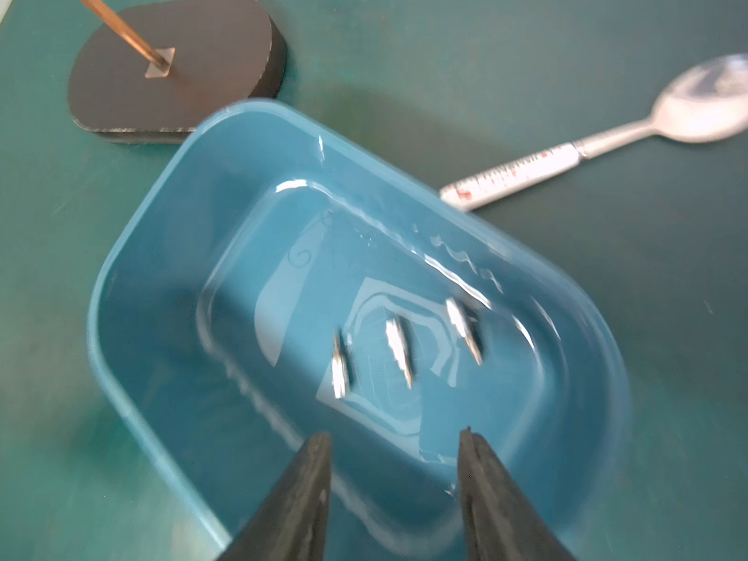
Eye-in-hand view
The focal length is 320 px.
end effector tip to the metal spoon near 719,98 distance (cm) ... 24.6
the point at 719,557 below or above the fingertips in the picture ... below
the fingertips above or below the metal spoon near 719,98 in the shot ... below
